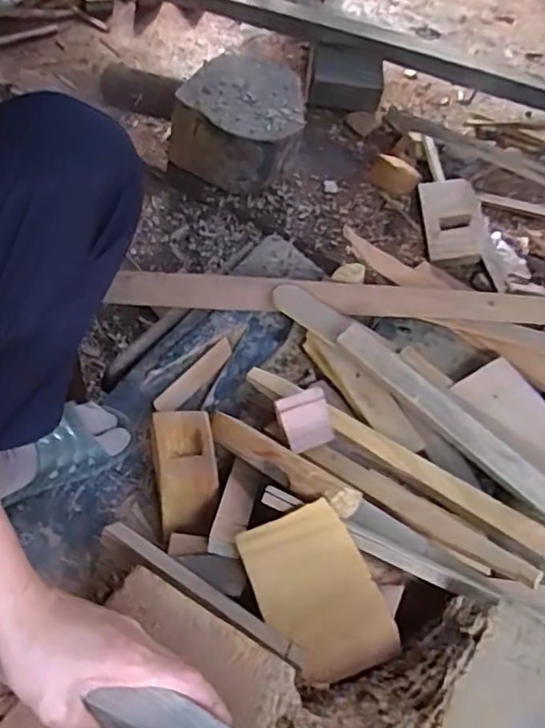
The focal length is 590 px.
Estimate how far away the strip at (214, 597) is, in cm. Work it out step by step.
Edges: (105, 527), (304, 660)
Physical span ≈ 22.8 cm
Apparent span = sqrt((304 - 105)^2 + (660 - 527)^2) = 239 px
Depth = focal length * physical span / apparent span = 590 * 22.8 / 239 = 56.3 cm
